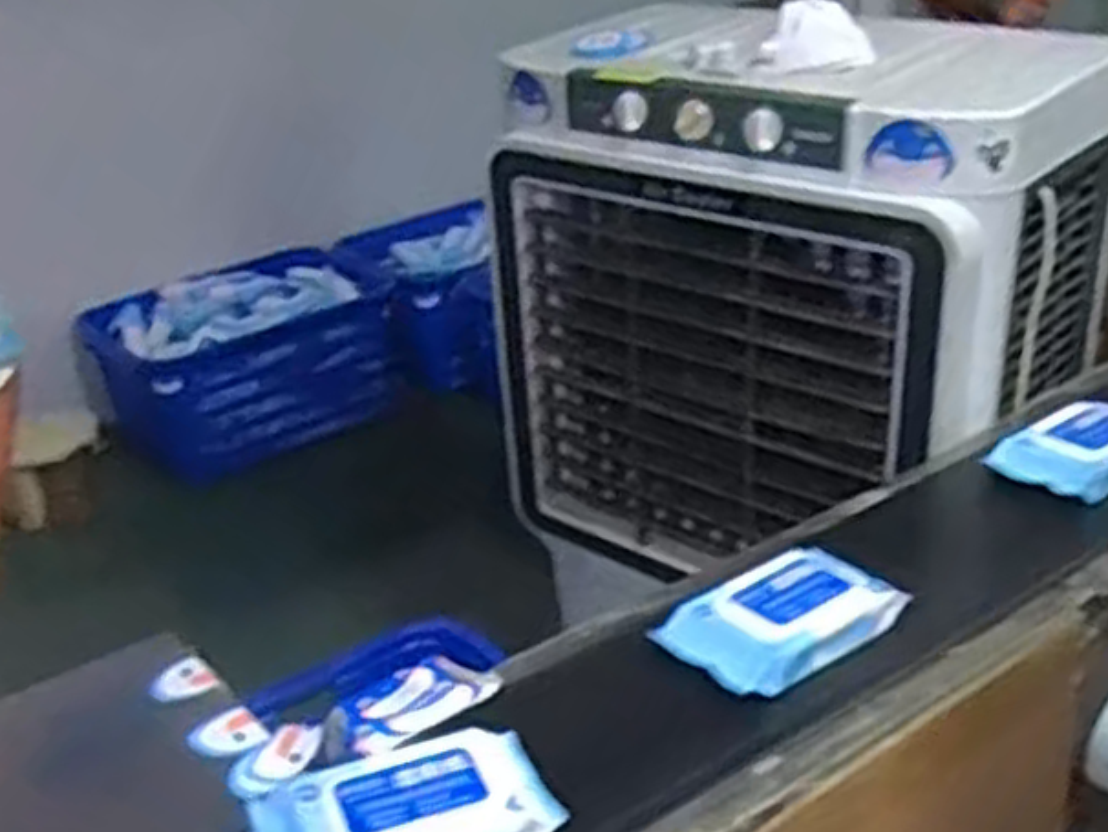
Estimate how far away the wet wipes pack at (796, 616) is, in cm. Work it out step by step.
Endpoints: (649, 635), (911, 596)
Real size: about 20.8 cm
Apparent size = sqrt((911 - 649)^2 + (635 - 596)^2) = 265 px
Focal length: about 1250 px
Depth = focal length * real size / apparent size = 1250 * 20.8 / 265 = 98.1 cm
